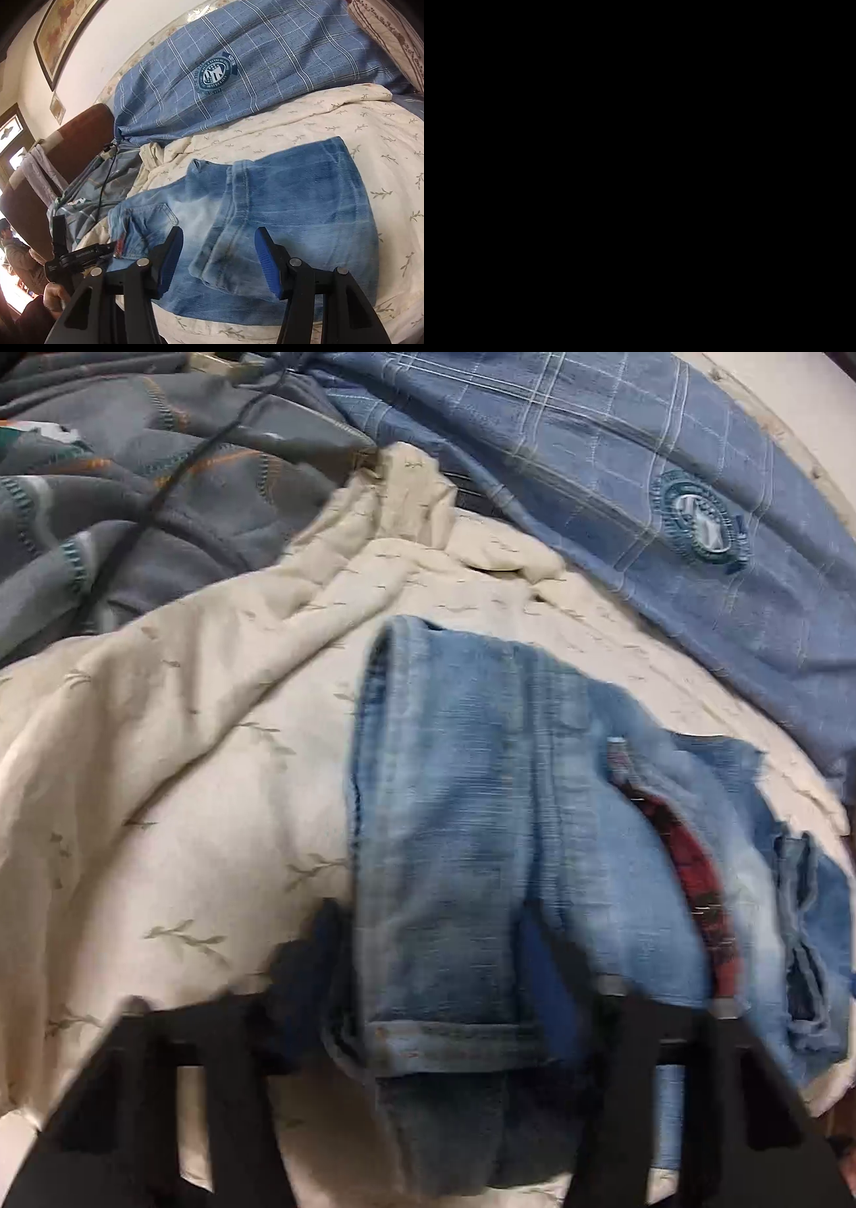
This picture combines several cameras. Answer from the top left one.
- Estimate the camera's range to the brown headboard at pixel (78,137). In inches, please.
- It's 30.1 inches away.
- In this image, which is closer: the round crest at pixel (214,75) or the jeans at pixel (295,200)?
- I'd say the jeans.
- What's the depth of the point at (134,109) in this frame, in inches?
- It's 24.3 inches away.
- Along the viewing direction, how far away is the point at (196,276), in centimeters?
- Close to 13.8 centimeters.
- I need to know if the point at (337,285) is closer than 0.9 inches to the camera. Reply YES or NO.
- NO.
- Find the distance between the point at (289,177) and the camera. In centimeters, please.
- That's 16.1 centimeters.
